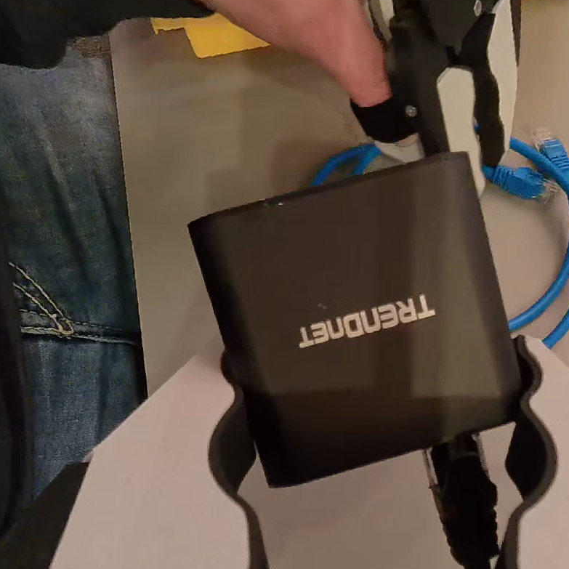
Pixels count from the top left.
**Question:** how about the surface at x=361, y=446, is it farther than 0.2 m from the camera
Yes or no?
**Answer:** No.

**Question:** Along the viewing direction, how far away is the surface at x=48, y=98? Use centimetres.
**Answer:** 43.2 cm.

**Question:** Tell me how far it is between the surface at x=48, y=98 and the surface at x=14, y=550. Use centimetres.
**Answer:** 39.8 cm.

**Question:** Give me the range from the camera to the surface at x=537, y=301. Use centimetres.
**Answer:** 29.6 cm.

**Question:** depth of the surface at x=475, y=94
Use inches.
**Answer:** 12.4 in.

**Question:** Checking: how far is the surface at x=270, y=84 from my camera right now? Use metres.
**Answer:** 0.414 m.

